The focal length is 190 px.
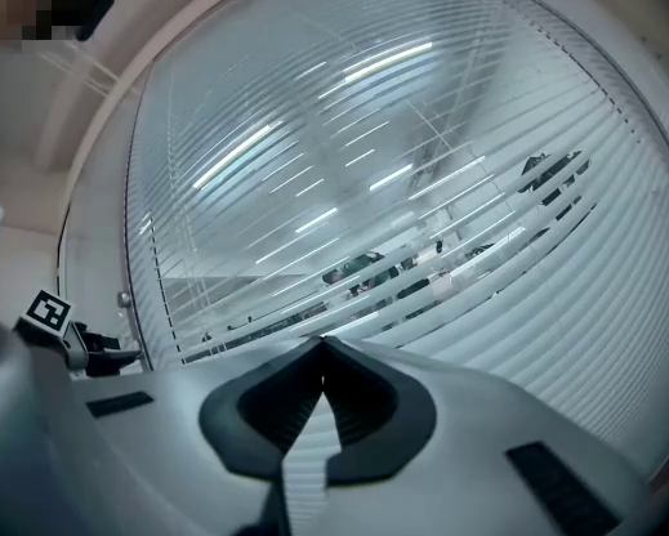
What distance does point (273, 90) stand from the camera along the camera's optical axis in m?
0.222

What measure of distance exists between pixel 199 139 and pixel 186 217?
0.482ft

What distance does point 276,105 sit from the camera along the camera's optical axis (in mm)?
222

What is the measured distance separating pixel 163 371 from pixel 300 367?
325mm

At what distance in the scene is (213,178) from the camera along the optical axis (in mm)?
245

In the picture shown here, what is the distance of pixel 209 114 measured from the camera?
0.821 ft

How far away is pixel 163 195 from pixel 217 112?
18.4 centimetres

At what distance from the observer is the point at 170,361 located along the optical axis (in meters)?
0.240

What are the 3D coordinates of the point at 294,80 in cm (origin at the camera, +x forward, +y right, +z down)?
(21.5, -5.7, -28.6)

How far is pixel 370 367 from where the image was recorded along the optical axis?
0.078m

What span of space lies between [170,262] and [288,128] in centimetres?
28.4

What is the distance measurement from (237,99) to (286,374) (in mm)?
395

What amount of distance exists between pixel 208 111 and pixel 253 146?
0.169 meters

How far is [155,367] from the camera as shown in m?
0.240

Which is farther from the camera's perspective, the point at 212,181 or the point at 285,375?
the point at 212,181

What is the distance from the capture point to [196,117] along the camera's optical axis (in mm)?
257

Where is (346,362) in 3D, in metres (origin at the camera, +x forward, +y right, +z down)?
(0.089, 0.006, 0.045)

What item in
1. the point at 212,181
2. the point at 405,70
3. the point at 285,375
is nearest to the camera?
the point at 285,375

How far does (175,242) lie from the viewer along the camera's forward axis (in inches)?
10.25

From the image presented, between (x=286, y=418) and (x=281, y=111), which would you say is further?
(x=281, y=111)

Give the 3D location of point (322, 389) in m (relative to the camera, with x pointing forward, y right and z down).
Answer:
(0.109, -0.006, 0.073)

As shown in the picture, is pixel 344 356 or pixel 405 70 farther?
pixel 405 70

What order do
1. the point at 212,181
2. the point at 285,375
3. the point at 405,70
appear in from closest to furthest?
the point at 285,375 → the point at 405,70 → the point at 212,181
